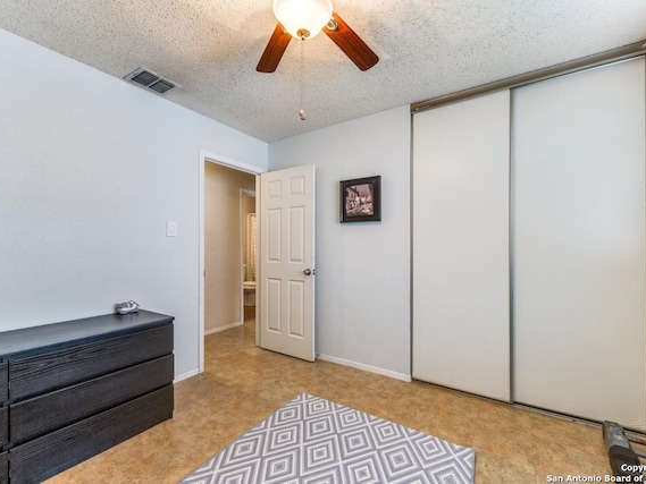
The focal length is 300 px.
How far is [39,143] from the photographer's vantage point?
195cm

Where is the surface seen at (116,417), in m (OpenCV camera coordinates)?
(-1.26, 1.08, 1.86)

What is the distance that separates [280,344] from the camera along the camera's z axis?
11.1 ft

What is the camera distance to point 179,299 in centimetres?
274

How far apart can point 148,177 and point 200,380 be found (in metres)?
1.84

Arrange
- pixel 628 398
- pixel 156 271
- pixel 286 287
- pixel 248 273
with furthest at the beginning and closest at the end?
pixel 248 273 → pixel 286 287 → pixel 156 271 → pixel 628 398

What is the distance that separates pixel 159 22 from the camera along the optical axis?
174cm

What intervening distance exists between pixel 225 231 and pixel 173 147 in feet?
6.34

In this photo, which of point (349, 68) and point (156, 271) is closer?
point (349, 68)

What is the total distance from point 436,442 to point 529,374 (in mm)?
960

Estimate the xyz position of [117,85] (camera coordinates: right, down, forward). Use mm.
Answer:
(-1572, -1201, 2325)

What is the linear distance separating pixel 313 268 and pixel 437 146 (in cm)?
166

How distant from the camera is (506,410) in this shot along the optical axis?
86.5 inches

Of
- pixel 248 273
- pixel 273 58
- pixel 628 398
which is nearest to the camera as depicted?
pixel 273 58

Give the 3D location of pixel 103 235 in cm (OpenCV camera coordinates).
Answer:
(-161, -5, 224)

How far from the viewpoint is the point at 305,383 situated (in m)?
2.66

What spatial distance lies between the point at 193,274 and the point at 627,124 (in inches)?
138

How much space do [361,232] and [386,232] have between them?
0.88 ft

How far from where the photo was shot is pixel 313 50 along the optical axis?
1952 millimetres

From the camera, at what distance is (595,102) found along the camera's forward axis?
1.98 m

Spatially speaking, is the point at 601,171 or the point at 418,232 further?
the point at 418,232

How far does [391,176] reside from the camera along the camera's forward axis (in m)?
2.81

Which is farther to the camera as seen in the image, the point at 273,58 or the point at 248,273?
the point at 248,273
